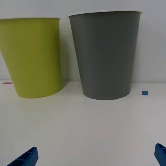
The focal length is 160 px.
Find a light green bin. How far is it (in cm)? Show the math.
Location: (34, 55)
Endpoints: (28, 18), (33, 98)
Size in the image = sqrt((33 - 28)^2 + (98 - 18)^2) = 80 px
True size ≈ 22.7 cm
Distance = focal length * true size / size in the image = 160 * 22.7 / 80 = 45.4 cm
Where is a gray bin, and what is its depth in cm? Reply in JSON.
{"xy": [105, 55], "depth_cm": 40.3}
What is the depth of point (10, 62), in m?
0.46
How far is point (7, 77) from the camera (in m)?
0.72
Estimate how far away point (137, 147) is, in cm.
27.8
